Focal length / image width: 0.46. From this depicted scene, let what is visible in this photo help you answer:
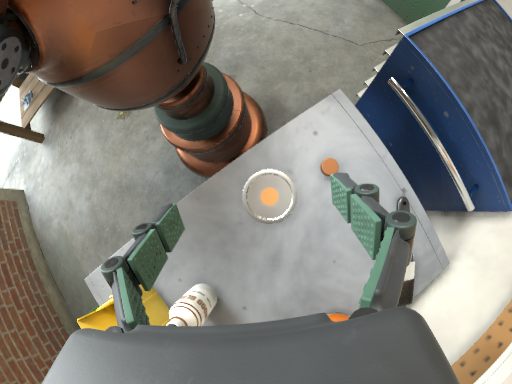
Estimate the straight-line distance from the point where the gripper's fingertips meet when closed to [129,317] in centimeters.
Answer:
11.4

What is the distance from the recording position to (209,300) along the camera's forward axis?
38.1 cm

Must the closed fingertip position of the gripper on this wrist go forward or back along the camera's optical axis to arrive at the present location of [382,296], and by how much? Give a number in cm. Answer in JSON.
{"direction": "back", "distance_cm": 10.6}

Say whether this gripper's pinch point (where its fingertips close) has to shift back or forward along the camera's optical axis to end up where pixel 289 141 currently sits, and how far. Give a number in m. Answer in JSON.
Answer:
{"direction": "forward", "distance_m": 0.260}

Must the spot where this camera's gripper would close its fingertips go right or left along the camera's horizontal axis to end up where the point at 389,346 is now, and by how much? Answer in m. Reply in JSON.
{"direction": "right", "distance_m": 0.026}

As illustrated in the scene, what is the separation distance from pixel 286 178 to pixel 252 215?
0.298 ft

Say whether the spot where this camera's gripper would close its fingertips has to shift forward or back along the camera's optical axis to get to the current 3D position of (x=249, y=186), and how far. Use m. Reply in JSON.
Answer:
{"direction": "forward", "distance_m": 0.261}

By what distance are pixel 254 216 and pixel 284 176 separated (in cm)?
9.0

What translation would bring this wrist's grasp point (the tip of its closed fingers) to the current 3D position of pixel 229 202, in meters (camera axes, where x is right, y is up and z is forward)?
(-0.047, -0.008, 0.265)

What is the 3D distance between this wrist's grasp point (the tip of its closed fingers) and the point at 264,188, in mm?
260

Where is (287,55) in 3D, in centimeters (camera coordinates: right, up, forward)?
(20.7, 89.7, 136.6)

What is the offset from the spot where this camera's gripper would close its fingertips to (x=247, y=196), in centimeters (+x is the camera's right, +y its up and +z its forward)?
(-1.4, 0.4, 26.1)

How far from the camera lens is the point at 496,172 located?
31.3 cm

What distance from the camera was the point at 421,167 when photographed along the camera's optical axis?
595 millimetres

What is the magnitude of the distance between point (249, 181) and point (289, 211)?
91 mm

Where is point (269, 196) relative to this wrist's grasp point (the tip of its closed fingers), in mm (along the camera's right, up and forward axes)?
(26, 4, 256)

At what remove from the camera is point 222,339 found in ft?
0.14

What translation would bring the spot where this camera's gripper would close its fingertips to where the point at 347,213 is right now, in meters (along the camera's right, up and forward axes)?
(0.060, -0.002, -0.027)

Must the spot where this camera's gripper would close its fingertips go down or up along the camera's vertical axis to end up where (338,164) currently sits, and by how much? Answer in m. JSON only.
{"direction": "up", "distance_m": 0.063}

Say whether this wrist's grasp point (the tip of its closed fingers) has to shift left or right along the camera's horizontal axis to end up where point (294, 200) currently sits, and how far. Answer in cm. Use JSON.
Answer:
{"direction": "right", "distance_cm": 7.1}
